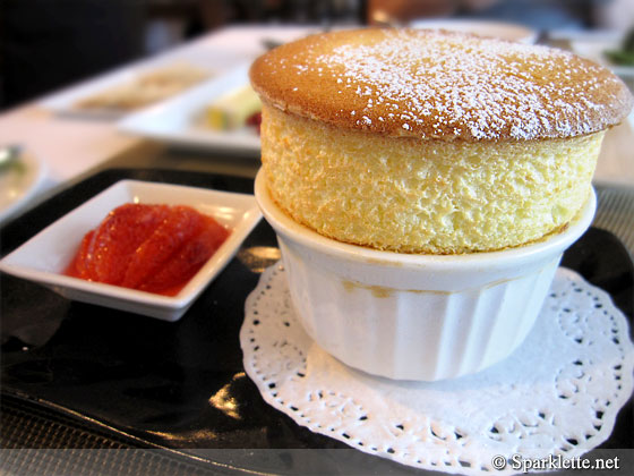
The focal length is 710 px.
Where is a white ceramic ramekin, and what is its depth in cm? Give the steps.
Location: (414, 299)
Opposite edges: (289, 286), (540, 306)
Size in pixels = √((540 - 289)² + (306 - 286)²) = 252 px
True size ≈ 7.6 cm
Depth = focal length · true size / size in pixels = 710 · 7.6 / 252 = 21.4 cm
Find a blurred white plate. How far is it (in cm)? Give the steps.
Location: (120, 78)
Opposite edges: (45, 108), (206, 58)
Size in pixels = √((206 - 45)² + (108 - 58)²) = 169 px
True size ≈ 12.8 cm
Depth = focal length · true size / size in pixels = 710 · 12.8 / 169 = 53.8 cm
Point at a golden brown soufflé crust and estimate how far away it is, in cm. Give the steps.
Location: (440, 86)
Opposite edges: (250, 73), (631, 100)
Size in pixels = √((631 - 250)² + (100 - 73)²) = 382 px
True size ≈ 10.6 cm
Depth = focal length · true size / size in pixels = 710 · 10.6 / 382 = 19.7 cm
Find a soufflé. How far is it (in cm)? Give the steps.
Location: (430, 138)
Opposite edges: (264, 132), (600, 142)
Size in pixels = √((600 - 264)² + (142 - 132)²) = 336 px
True size ≈ 9.3 cm
Depth = focal length · true size / size in pixels = 710 · 9.3 / 336 = 19.7 cm
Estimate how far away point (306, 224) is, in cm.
21.2
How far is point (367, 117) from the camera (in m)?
0.184
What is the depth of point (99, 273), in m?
0.257
